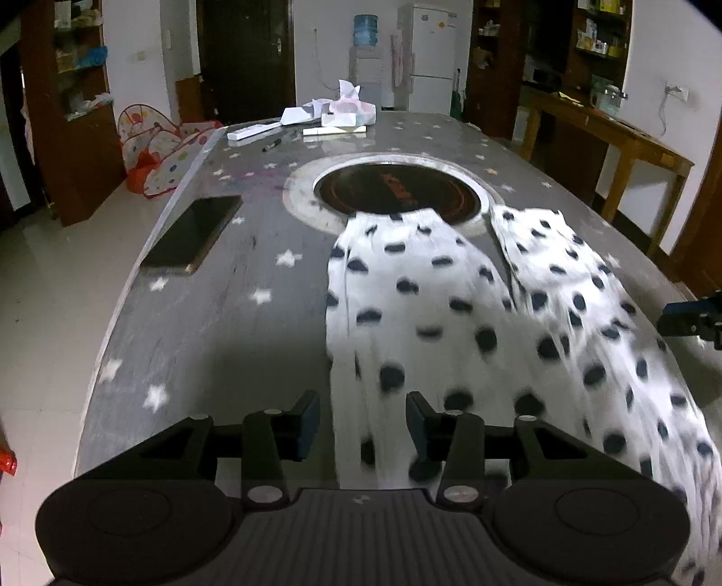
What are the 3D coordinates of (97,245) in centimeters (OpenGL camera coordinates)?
(-171.4, 46.2, -162.7)

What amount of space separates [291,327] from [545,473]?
227mm

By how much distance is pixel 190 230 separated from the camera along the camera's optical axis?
14.16 inches

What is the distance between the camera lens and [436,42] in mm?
2524

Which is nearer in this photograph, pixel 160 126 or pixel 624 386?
pixel 624 386

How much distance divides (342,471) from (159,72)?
10.859 feet

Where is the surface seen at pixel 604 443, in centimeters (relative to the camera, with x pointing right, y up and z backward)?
(16.0, -8.4, -16.9)

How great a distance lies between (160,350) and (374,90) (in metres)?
3.944

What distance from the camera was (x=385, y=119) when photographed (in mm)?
796

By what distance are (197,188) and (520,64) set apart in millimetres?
3881

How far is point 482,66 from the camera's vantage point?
114.98 inches

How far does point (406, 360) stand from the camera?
23.8cm

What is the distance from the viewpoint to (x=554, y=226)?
0.383 metres

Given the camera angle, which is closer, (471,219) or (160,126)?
(471,219)

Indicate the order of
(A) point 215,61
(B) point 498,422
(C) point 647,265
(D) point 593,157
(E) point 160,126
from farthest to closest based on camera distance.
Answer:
(A) point 215,61 > (E) point 160,126 > (D) point 593,157 > (C) point 647,265 > (B) point 498,422

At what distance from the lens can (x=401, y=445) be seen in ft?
0.640

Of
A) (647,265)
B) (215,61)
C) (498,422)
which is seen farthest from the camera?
(215,61)

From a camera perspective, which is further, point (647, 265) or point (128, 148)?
point (128, 148)

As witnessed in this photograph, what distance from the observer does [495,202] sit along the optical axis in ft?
1.468

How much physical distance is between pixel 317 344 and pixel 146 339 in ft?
0.510

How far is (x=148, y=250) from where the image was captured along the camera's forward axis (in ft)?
1.143

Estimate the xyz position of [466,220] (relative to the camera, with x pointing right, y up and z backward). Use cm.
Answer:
(13.1, 12.2, -40.0)

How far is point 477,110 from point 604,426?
4225 millimetres
